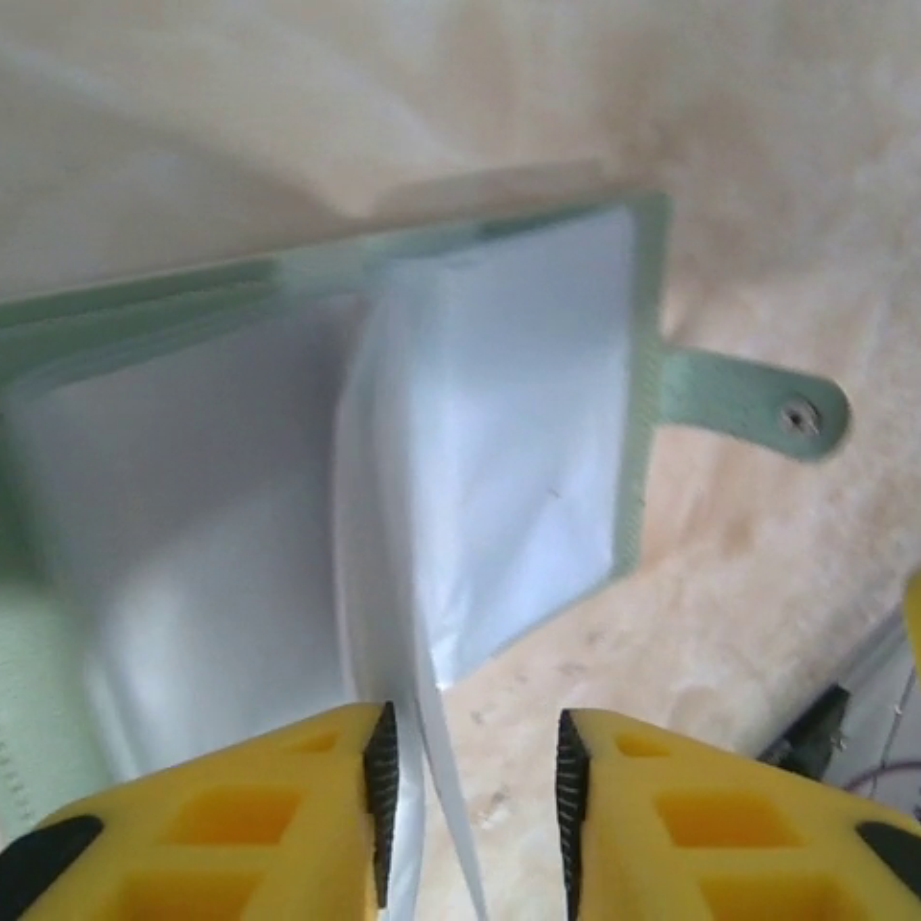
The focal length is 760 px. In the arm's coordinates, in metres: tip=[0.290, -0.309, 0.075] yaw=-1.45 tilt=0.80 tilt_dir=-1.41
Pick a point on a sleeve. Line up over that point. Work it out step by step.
Sleeve: pixel (403, 574)
Spot straight below the gripper: (261, 584)
Error right in the picture: about 0.027 m
Error up in the picture: about -0.008 m
Picture right, in the arm's axes = (cos(yaw), sin(yaw)) = (cos(-1.45), sin(-1.45)) = (0.121, -0.993)
Picture up, in the arm's axes = (-sin(yaw), cos(yaw)) = (0.993, 0.121)
Move = error right * picture right + error up * picture up = 0.027 * (0.121, -0.993) + (-0.008) * (0.993, 0.121) = (-0.005, -0.028) m
New position = tip + move = (0.290, -0.309) + (-0.005, -0.028) = (0.285, -0.337) m
Length of the move = sqrt((-0.005)^2 + (-0.028)^2) = 0.028 m
Lined up before the move (within 0.02 m)? 0.028 >= 0.02, so no
